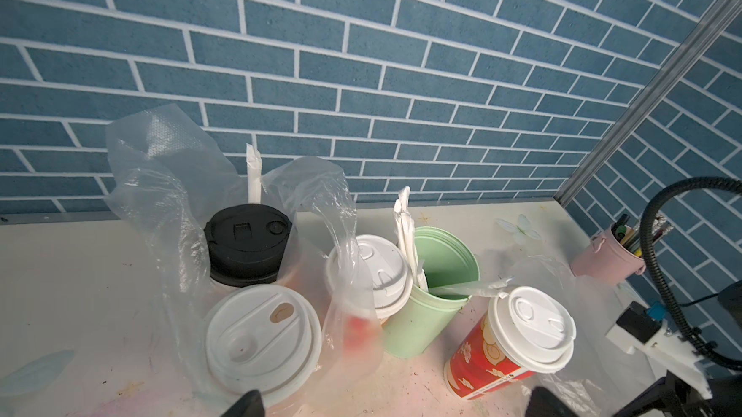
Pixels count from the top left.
- the mint-green cylinder separation from fingertips: 264mm
- the white-lidded red cup @ (x=519, y=342) observed depth: 277mm
- hand lateral shift for the white-lidded red cup @ (x=519, y=342): Right by 120mm
